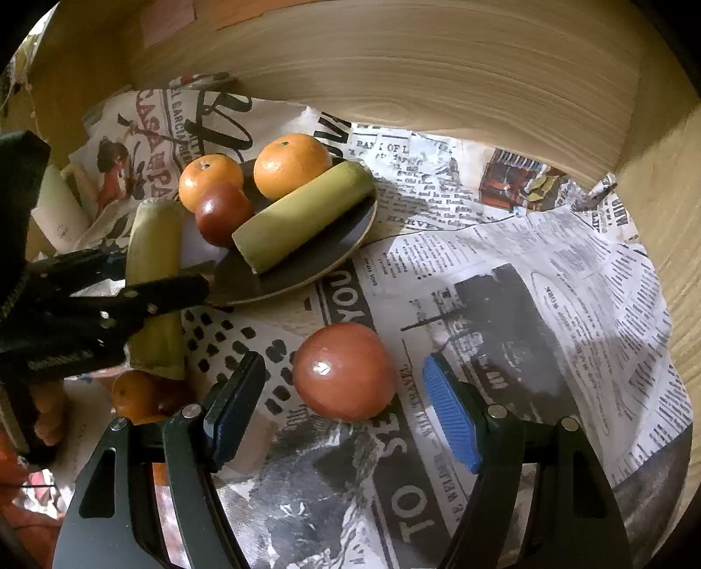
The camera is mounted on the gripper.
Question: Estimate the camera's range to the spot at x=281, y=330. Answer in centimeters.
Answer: 15.5 cm

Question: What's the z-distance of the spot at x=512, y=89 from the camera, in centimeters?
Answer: 17.7 cm

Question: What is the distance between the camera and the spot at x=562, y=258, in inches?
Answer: 7.1 in

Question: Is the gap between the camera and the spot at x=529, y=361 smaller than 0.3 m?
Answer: Yes

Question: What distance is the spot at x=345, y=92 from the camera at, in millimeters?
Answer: 257 mm

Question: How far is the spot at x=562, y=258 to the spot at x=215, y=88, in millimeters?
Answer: 439 mm

